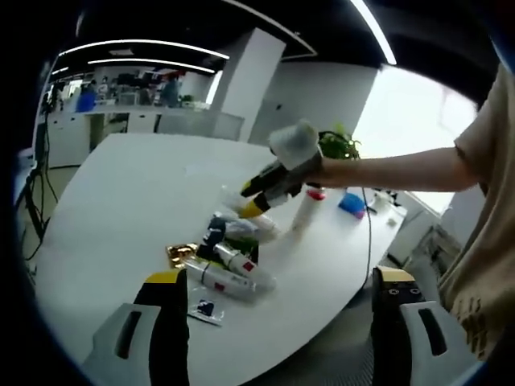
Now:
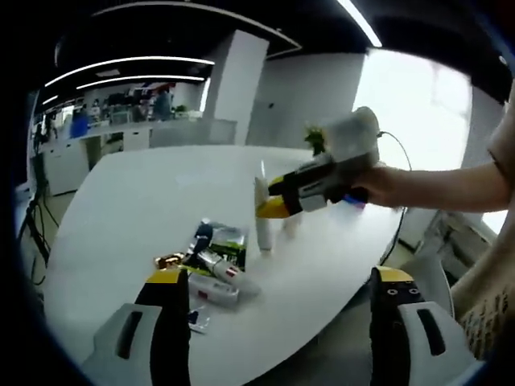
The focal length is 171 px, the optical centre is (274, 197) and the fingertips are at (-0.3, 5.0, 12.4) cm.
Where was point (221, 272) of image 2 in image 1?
[238, 265]
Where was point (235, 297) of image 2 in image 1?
[253, 290]
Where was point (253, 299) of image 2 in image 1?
[269, 293]
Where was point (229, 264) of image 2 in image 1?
[245, 258]
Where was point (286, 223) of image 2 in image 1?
[297, 224]
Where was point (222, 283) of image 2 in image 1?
[239, 276]
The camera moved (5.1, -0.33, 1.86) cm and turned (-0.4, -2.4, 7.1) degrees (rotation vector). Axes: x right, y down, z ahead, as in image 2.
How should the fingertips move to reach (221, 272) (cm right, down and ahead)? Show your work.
In image 1: (238, 265)
Lens distortion: too large to triangulate
Depth by eye ≈ 24.4 cm
Right of the camera ≈ -8.5 cm
Down from the camera ≈ 11.9 cm
From the fingertips = (right, down, depth) − fingertips = (-8.5, 11.9, 24.4) − (-0.3, 5.0, 12.4) = (-8.2, 6.9, 12.0) cm
Between the fingers? no
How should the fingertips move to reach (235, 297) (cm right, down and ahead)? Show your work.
In image 1: (253, 290)
Lens distortion: too large to triangulate
Depth by eye ≈ 21.3 cm
Right of the camera ≈ -5.8 cm
Down from the camera ≈ 14.6 cm
From the fingertips = (right, down, depth) − fingertips = (-5.8, 14.6, 21.3) − (-0.3, 5.0, 12.4) = (-5.5, 9.6, 8.9) cm
Between the fingers? no
